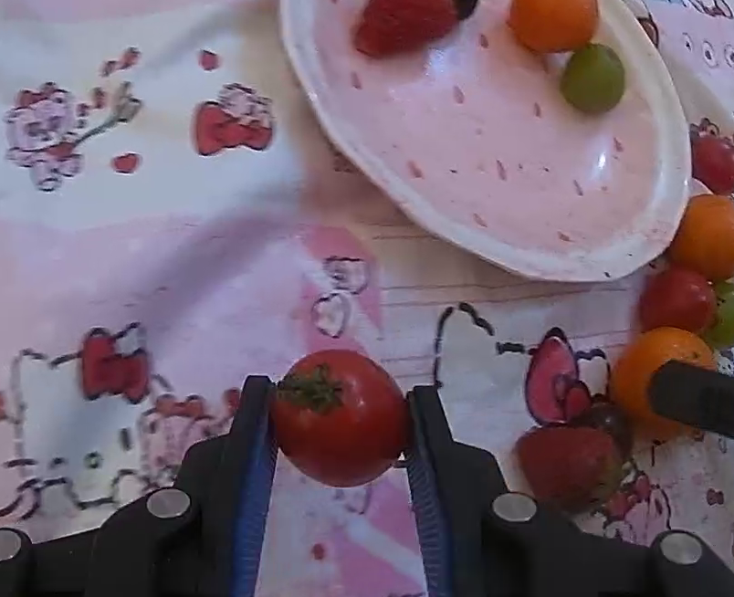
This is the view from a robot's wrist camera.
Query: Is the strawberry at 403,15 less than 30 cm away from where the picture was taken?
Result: Yes.
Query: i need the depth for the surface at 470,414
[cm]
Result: 18.4 cm.
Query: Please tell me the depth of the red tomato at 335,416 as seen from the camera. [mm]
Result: 102 mm.
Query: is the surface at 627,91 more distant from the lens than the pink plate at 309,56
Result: Yes.
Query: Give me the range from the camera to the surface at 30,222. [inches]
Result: 5.5 in.
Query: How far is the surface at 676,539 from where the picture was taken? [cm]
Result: 6.9 cm.
